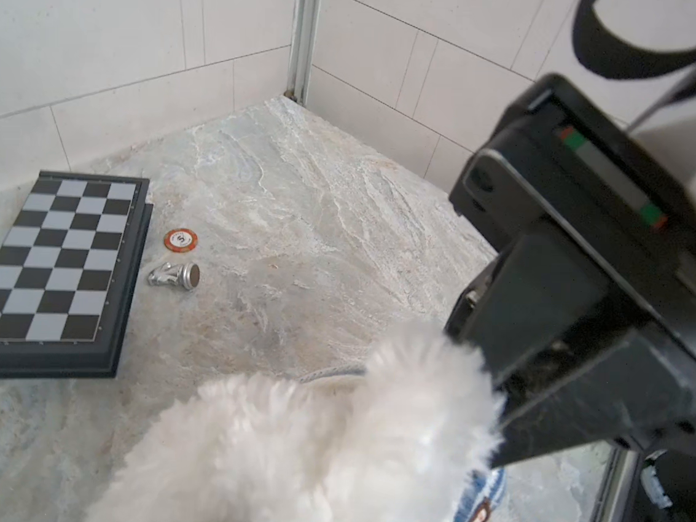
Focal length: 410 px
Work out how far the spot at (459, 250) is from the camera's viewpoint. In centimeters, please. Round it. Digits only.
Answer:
62
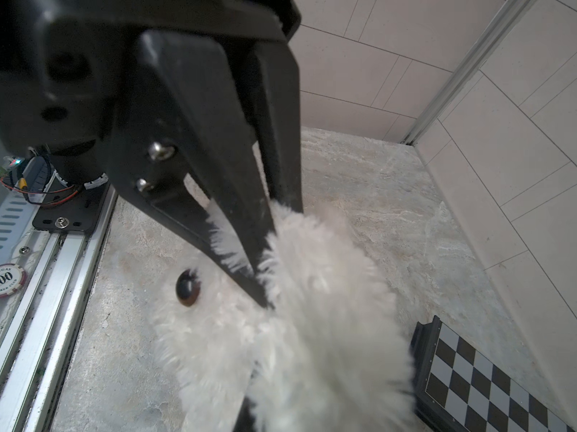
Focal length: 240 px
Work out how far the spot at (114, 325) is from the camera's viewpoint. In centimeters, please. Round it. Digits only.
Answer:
27
